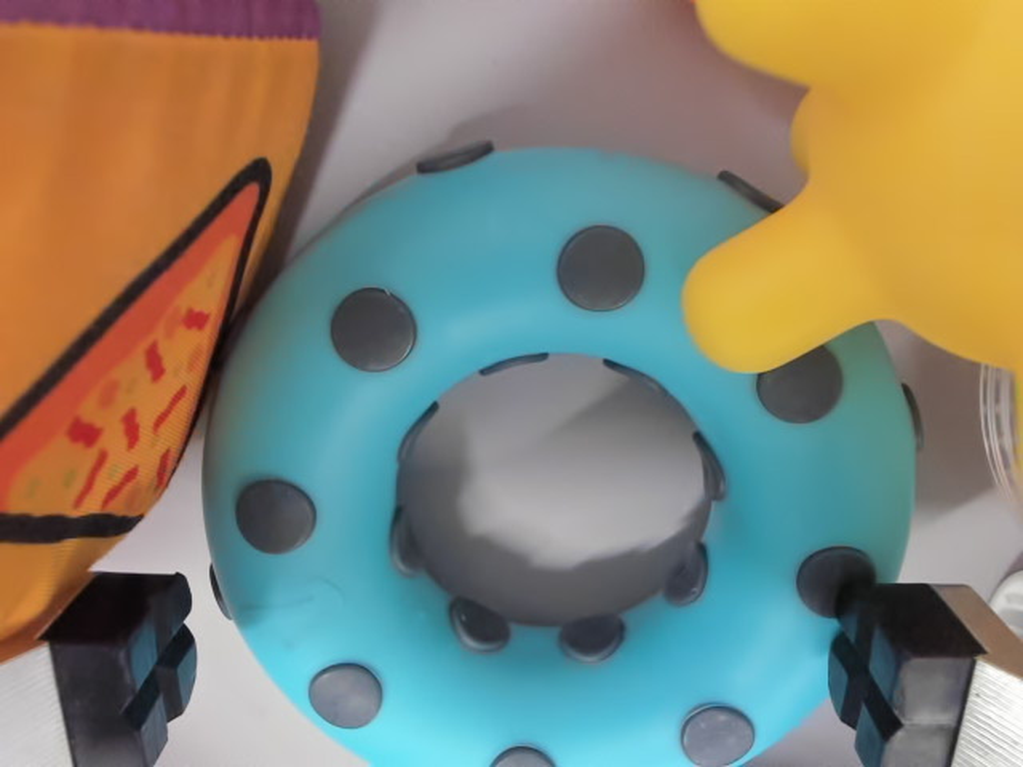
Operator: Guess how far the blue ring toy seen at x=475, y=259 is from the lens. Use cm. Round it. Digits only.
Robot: 10
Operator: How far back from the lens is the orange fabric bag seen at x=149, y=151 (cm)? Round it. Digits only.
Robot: 7
